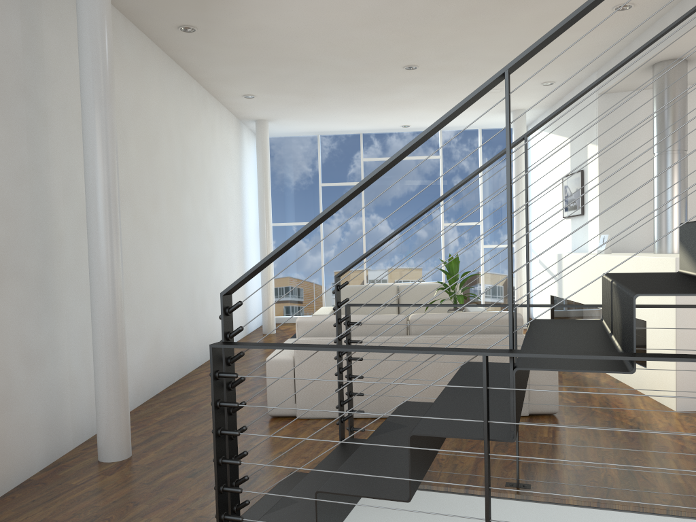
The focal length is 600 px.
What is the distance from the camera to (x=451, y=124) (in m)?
7.29

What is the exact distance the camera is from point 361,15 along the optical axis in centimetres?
380

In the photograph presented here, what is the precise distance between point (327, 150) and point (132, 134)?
4.20 metres

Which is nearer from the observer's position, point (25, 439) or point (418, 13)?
point (25, 439)

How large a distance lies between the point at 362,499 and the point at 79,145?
223 centimetres

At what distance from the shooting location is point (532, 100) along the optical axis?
6161mm

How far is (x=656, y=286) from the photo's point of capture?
1449 mm

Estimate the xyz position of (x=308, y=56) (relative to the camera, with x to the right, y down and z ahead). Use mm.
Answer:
(-300, -1667, 4550)

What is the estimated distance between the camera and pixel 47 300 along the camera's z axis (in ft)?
9.04

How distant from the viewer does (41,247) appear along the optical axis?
8.92 feet

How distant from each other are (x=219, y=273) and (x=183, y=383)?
1.54 metres

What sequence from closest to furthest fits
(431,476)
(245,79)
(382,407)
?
(431,476)
(382,407)
(245,79)

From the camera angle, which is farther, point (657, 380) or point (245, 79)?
point (245, 79)

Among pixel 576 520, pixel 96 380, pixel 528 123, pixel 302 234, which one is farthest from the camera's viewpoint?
pixel 528 123

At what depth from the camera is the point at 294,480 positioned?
8.09 ft

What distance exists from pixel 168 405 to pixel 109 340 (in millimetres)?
1144

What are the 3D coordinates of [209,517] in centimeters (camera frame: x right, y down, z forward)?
(-49, 86, 215)

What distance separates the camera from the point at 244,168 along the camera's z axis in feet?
22.6

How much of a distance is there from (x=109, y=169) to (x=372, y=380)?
1.72m

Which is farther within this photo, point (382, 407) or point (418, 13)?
point (418, 13)

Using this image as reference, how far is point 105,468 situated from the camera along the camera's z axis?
2668mm

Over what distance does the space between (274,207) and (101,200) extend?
5155mm

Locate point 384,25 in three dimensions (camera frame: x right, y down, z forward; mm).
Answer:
(240, -1656, 3971)
